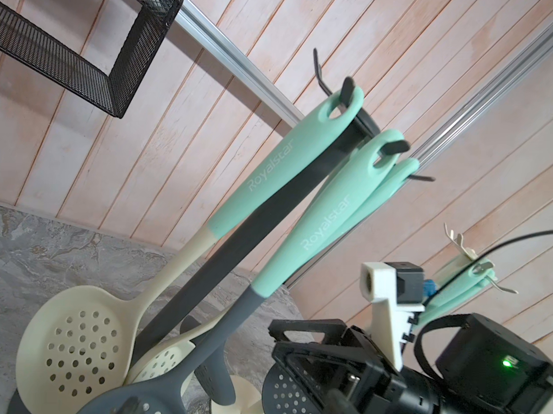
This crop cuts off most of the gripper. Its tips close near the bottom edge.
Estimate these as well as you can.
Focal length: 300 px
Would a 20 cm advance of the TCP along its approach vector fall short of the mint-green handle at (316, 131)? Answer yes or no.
No

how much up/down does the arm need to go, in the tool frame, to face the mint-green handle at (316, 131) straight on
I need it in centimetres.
Up 6 cm

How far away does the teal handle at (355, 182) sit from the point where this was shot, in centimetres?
15 cm

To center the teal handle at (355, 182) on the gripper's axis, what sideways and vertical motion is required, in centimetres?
Right 6 cm, then up 4 cm

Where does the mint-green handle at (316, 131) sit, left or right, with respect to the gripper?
Right

